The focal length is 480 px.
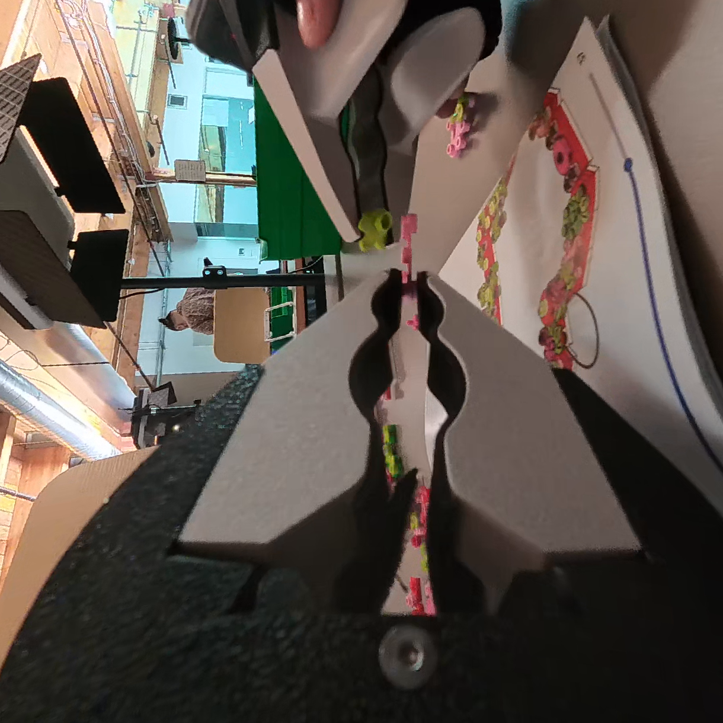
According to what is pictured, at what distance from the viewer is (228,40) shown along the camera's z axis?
0.762 ft

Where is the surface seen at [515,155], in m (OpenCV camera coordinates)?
(0.056, -0.075, 0.163)

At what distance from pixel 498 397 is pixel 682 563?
0.037 meters

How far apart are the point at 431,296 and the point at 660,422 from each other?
0.059 m

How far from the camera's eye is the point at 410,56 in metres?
0.159

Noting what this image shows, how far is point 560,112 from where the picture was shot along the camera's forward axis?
13.2 centimetres

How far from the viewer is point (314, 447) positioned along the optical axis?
0.081 metres

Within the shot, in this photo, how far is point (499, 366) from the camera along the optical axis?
0.094m

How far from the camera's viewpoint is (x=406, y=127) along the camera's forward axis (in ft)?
0.540

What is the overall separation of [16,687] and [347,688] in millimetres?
36

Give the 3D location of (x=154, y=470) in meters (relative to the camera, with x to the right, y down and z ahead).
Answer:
(-0.031, 0.016, 0.079)

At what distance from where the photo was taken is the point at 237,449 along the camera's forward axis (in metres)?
0.081

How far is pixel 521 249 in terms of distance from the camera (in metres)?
0.160

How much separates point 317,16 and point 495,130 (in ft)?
0.267

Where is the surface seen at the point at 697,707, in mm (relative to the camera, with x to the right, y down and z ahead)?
(33, 33, 46)

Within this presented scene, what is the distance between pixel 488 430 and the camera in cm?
8.1
